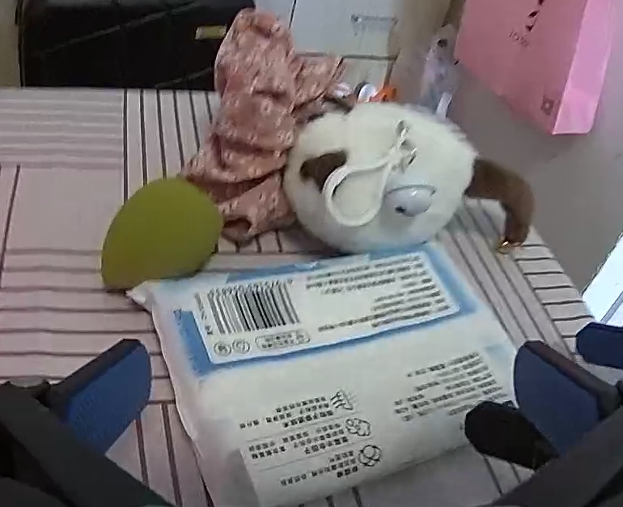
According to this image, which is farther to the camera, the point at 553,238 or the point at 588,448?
the point at 553,238

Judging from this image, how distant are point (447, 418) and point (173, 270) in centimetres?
11.7

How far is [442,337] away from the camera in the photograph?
9.31 inches

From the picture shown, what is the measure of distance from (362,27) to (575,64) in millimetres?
519

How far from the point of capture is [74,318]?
22.5 centimetres

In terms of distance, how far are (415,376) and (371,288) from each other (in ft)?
0.143

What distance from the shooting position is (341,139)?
0.819ft

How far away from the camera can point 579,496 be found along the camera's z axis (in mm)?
65

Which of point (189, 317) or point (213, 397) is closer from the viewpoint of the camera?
point (213, 397)

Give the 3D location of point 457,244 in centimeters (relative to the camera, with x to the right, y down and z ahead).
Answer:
(7.7, -0.5, 31.4)

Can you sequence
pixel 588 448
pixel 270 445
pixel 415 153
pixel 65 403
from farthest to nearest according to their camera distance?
1. pixel 415 153
2. pixel 270 445
3. pixel 65 403
4. pixel 588 448

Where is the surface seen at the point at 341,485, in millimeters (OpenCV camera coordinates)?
(9, 76, 188)

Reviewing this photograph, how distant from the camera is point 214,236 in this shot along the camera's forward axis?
9.58 inches

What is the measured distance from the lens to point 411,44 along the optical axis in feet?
3.948

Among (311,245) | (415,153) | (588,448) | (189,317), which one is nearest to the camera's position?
(588,448)

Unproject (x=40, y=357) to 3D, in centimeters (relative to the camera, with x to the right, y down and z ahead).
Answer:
(-10.1, 4.0, 20.8)

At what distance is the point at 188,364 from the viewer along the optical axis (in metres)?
0.203

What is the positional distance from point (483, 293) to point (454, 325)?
0.184 ft

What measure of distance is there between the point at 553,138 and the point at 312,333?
32.53 inches

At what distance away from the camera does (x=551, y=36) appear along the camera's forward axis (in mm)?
802

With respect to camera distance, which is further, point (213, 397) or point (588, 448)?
point (213, 397)

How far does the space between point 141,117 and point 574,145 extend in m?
0.753

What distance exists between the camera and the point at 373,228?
245 millimetres
